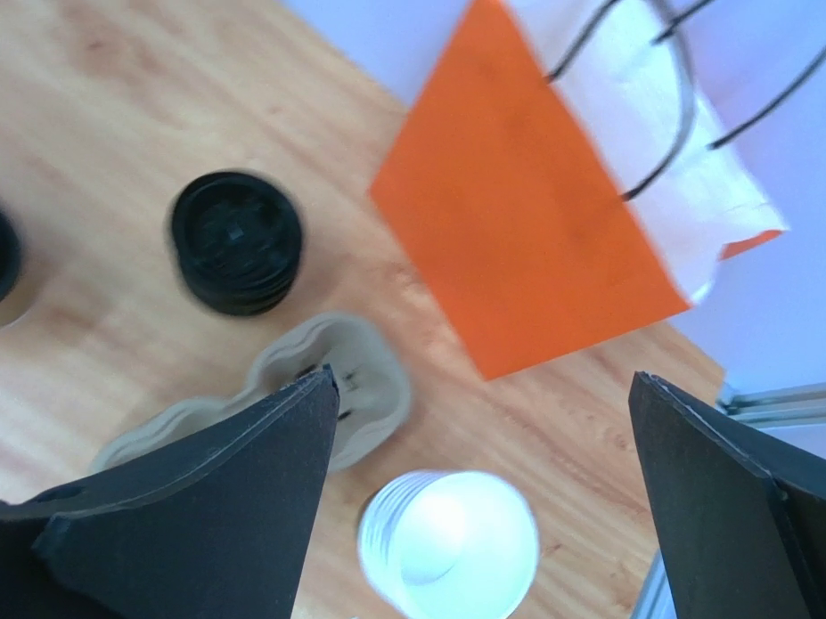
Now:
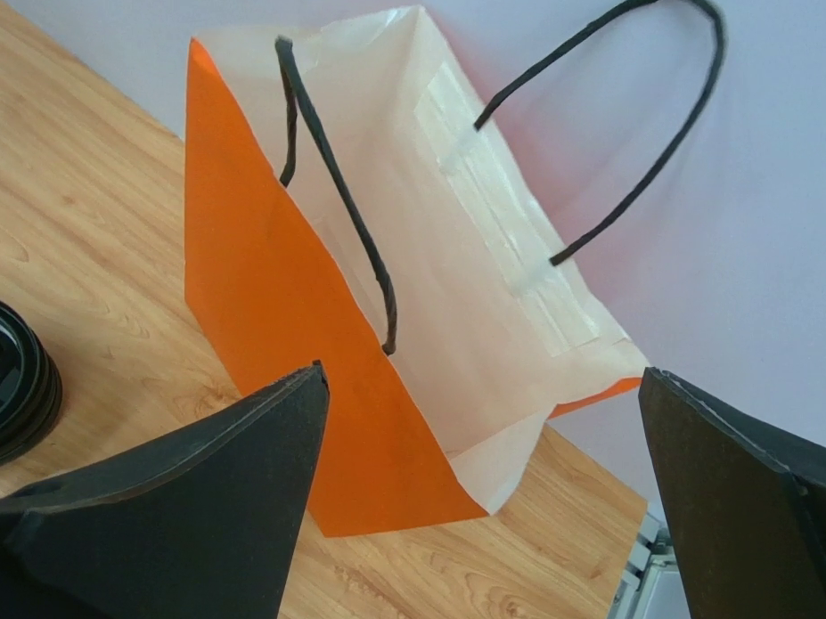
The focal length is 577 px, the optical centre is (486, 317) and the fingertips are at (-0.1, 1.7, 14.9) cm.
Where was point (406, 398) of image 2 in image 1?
[636, 233]
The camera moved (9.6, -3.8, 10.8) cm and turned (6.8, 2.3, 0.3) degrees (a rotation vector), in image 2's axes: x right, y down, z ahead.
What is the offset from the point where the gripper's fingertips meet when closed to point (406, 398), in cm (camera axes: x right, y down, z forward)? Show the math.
Match in image 1: (636, 233)
Lens distortion: small
Without the rotation = (636, 233) rotated by (-6.8, -2.3, -0.3) degrees = (610, 302)
Shift in x = 610 - 406 = 204 px
Pixels from centre = 610 - 486 = 124 px
Depth = (focal length * move right - pixels from centre * move ahead) / shift = (577 * 9.6 - 124 * 10.8) / 204 = (5539.2 - 1339.2) / 204 = 4200 / 204 = 20.6 cm
Right of the camera = (x - centre x) * depth / focal length = (406 - 486) * 20.6 / 577 = -2.9 cm
Down from the camera = (y - centre y) * depth / focal length = (398 - 317) * 20.6 / 577 = 2.9 cm
From the fingertips = (right, down, depth) - fingertips = (-2.9, 2.9, 20.6) - (-0.1, 1.7, 14.9) = (-2.8, 1.2, 5.7) cm
Between the fingers? no
